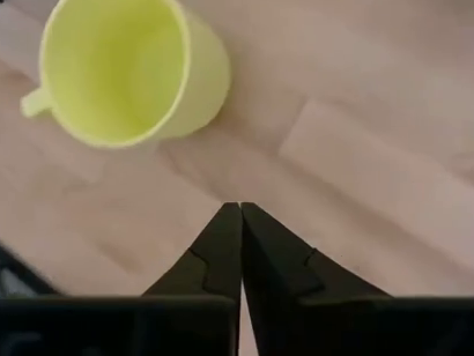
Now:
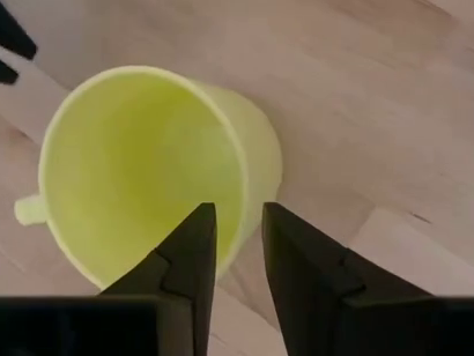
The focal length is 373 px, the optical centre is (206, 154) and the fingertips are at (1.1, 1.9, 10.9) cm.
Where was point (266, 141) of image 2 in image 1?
[217, 58]
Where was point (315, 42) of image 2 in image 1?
out of view
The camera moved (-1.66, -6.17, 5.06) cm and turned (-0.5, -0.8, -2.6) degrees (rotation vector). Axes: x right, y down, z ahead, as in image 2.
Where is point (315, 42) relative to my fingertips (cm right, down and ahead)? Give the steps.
Same point in image 1: out of view, so can't triangulate
Depth ~ 19.6 cm
Right of the camera = (x - centre x) * depth / focal length = (315 - 206) * 19.6 / 373 = 5.7 cm
Down from the camera = (y - centre y) * depth / focal length = (42 - 154) * 19.6 / 373 = -5.9 cm
Offset = (right, down, depth) - fingertips = (5.7, -5.9, 19.6) - (1.1, 1.9, 10.9) = (4.6, -7.8, 8.7) cm
Between the fingers? no
